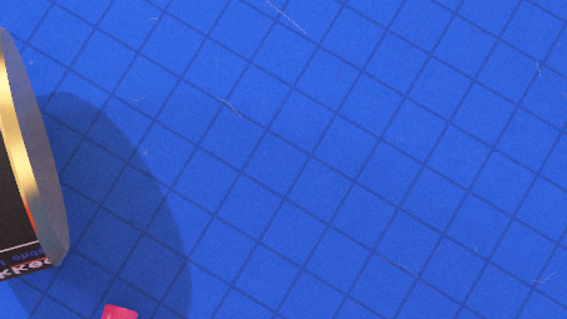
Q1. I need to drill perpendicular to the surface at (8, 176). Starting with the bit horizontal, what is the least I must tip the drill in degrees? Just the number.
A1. 64

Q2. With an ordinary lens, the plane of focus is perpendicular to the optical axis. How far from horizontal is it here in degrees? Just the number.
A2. 11

